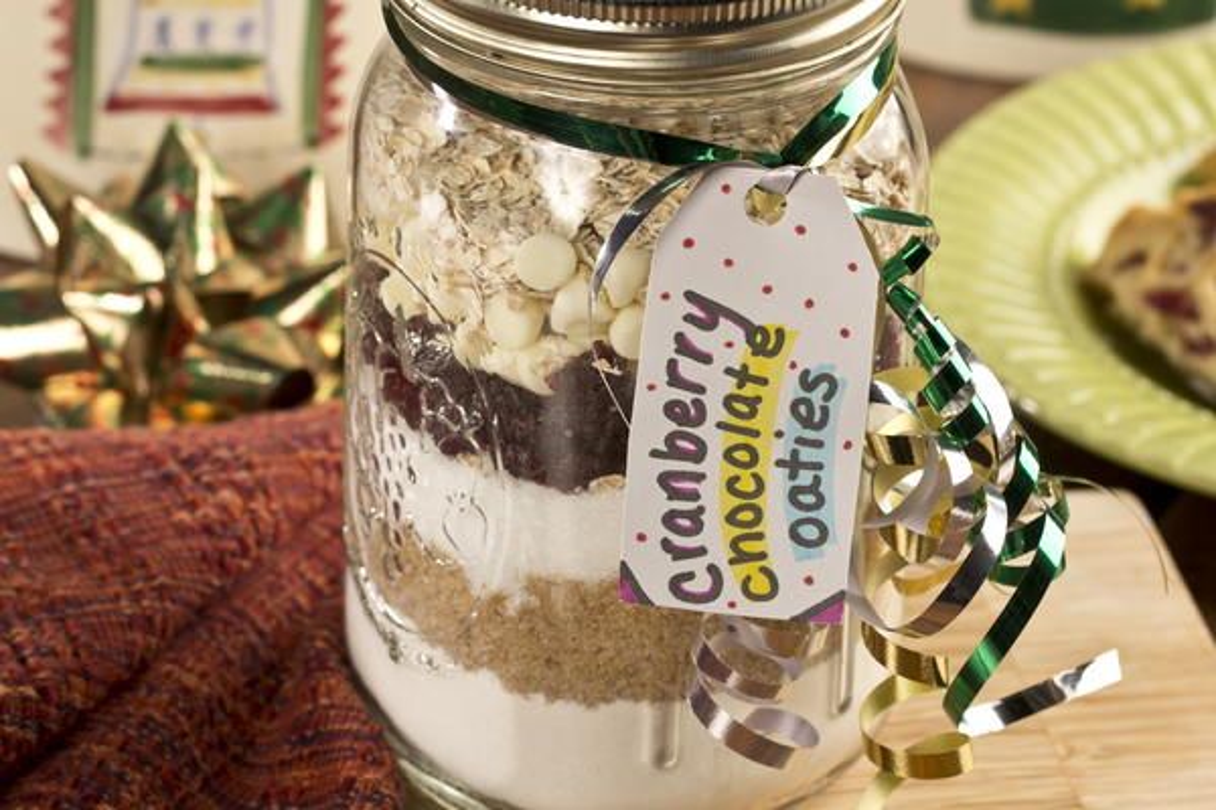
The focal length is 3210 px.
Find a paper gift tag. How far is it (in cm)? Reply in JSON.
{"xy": [750, 406], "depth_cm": 51.4}
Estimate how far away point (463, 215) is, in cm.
52.9
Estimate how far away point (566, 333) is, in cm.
52.0
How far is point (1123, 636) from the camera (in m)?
0.644
